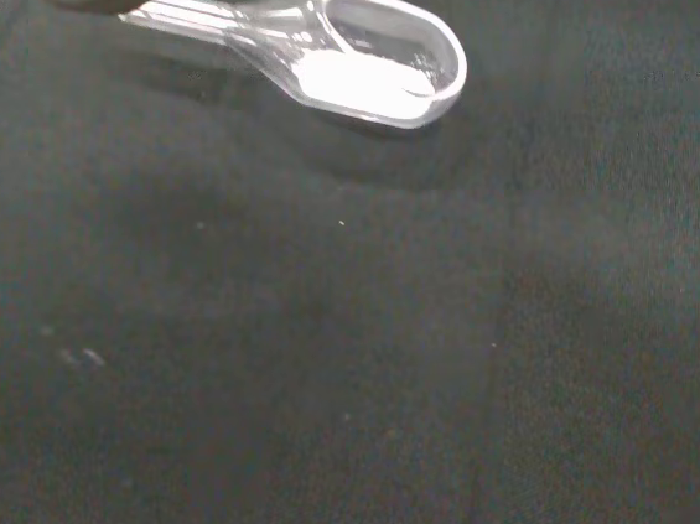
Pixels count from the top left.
How much distance separates the camera from the weighing funnel at <371, 57>? Tell me briefly.
=> The weighing funnel at <371, 57> has a depth from the camera of 9.1 in.
How far is the weighing funnel at <371, 57> to pixel <291, 224>? Tell me briefly.
=> Pixel <291, 224> lies at a distance from the weighing funnel at <371, 57> of about 2.5 in.
Pixel <88, 424> vs pixel <641, 197>: is the first one nearer the camera? Yes or no?
=> yes
depth from camera for pixel <291, 224>
Tell me briefly.
=> The estimated depth of pixel <291, 224> from the camera is 8.1 in.
What's the depth to pixel <378, 486>? Tell me briefly.
=> The depth of pixel <378, 486> is 6.9 in.
the depth at pixel <649, 338>? Tell me briefly.
=> In this image, the depth of pixel <649, 338> is roughly 7.7 in.
Of the two, pixel <8, 455> and pixel <508, 278>, which is closest to the camera? Tell me briefly.
=> Out of pixel <8, 455> and pixel <508, 278>, closest to the camera is pixel <8, 455>.
How far is pixel <641, 197> away from pixel <8, 455>? Tell me briefly.
=> Going straight from pixel <641, 197> to pixel <8, 455> covers 7.0 in.
